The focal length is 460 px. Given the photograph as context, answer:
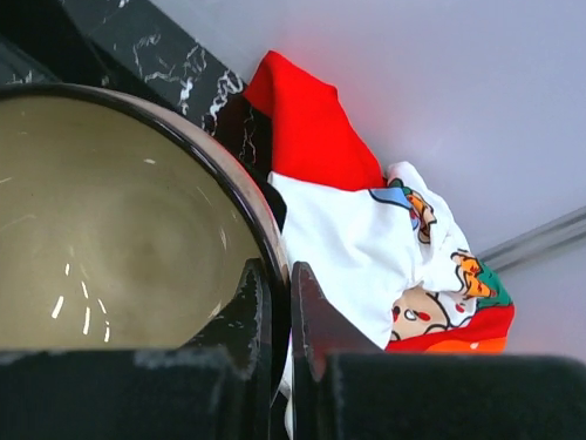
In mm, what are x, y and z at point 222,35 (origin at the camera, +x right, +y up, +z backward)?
(-76, 197, -484)

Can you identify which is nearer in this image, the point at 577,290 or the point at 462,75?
the point at 462,75

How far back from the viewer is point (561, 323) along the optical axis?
20.65 inches

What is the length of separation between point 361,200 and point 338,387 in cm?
38.1

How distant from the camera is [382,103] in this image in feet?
1.68

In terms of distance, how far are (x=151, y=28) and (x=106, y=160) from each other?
34.7 centimetres

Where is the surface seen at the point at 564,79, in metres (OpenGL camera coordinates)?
(0.273, 0.141, -0.458)

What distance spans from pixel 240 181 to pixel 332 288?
10.21 inches

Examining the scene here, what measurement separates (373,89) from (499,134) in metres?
0.15

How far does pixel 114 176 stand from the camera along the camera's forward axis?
161 millimetres

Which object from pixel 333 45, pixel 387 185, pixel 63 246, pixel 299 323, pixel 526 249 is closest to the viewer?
pixel 299 323

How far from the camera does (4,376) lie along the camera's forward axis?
32 millimetres

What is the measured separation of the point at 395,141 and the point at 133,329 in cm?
43.1

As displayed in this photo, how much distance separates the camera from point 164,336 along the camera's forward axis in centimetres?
17.5

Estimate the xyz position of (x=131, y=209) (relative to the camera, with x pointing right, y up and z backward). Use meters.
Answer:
(-0.060, 0.004, -0.169)

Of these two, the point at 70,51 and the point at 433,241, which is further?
the point at 433,241

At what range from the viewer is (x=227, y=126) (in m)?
0.46

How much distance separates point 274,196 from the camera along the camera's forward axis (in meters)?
0.34

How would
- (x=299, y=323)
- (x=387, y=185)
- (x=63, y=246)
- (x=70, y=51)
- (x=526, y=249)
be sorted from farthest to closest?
1. (x=526, y=249)
2. (x=387, y=185)
3. (x=70, y=51)
4. (x=63, y=246)
5. (x=299, y=323)

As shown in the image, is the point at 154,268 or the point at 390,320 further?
the point at 390,320

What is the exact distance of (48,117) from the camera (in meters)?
0.14

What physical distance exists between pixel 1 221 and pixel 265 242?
0.327 ft

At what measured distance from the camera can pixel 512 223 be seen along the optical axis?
1.979 feet
